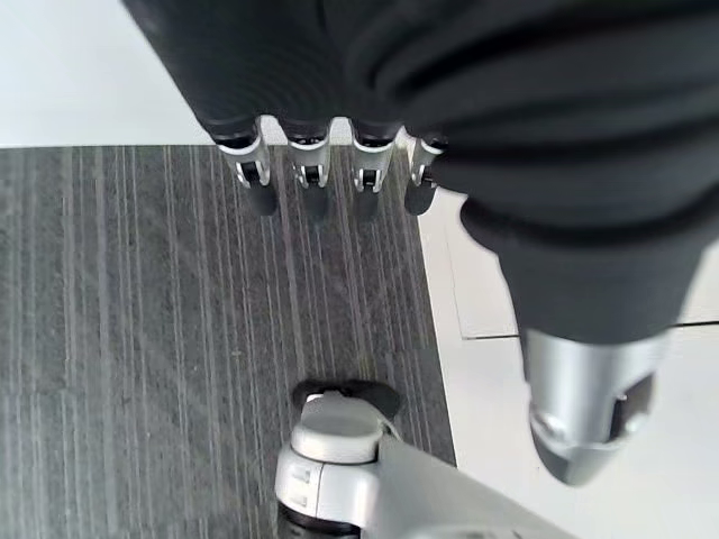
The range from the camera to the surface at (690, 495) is two hundred fifty-eight millimetres.
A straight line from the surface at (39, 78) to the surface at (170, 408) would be five hundred ten millimetres long.
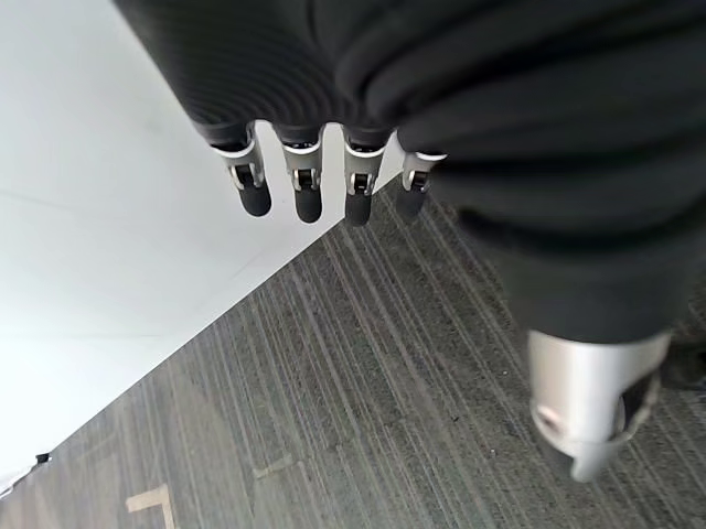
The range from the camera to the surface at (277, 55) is fifty-nine millimetres.
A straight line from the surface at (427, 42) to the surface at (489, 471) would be five hundred ninety-eight millimetres long.
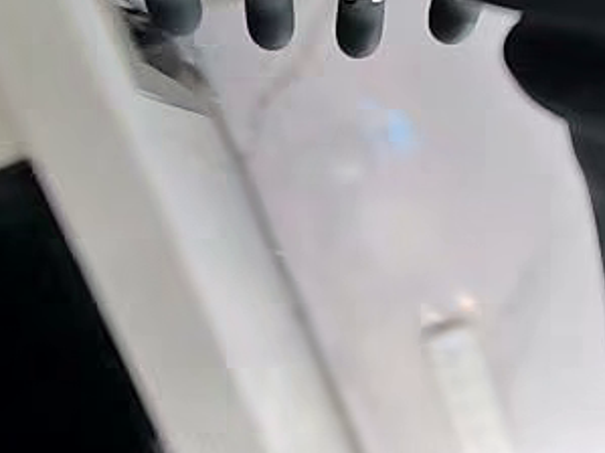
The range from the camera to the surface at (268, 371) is four hundred sixty-three millimetres.
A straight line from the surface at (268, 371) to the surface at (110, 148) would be two hundred forty-eight millimetres long.
